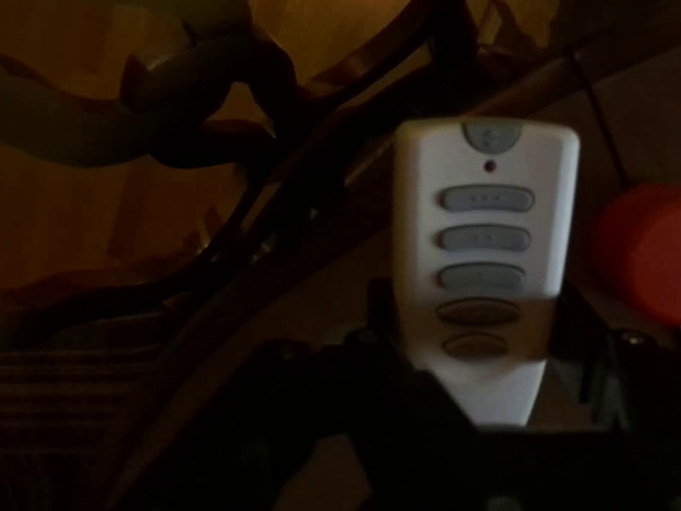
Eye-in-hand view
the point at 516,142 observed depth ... 13.6 centimetres.
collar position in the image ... Not in frame.
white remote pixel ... 488,249
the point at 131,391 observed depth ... 28.1 centimetres.
